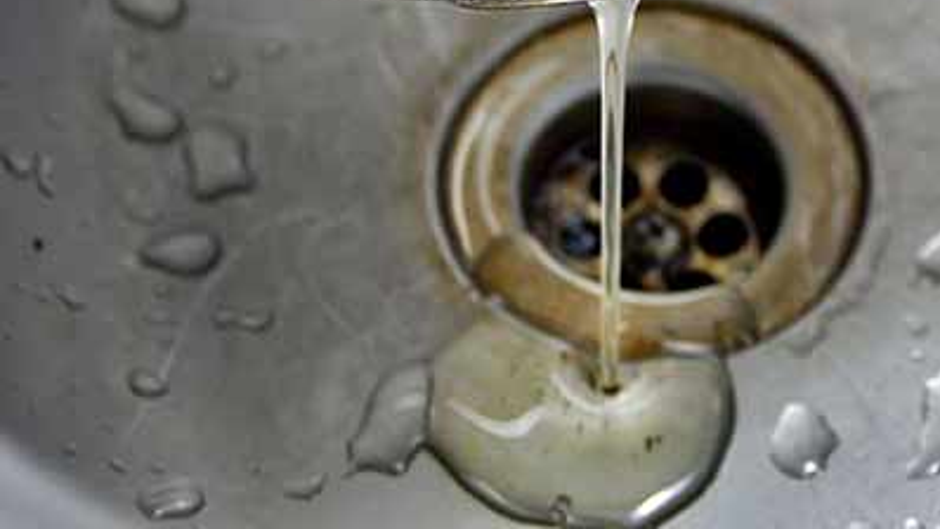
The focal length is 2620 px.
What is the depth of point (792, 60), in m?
0.470
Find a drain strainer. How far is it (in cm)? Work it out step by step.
Pixel: (686, 180)
Edges: (440, 185), (865, 175)
Span in the image = sqrt((865 - 440)**2 + (185 - 175)**2) = 425 px
Physical span ~ 7.5 cm
Distance = focal length * physical span / span in the image = 2620 * 7.5 / 425 = 46.2 cm
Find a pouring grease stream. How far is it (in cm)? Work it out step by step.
Pixel: (610, 175)
Edges: (610, 388), (615, 1)
Span in the image = sqrt((615 - 610)**2 + (388 - 1)**2) = 387 px
Physical span ~ 6.1 cm
Distance = focal length * physical span / span in the image = 2620 * 6.1 / 387 = 41.3 cm
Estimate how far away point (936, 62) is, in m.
0.470
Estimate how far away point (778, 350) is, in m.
0.437
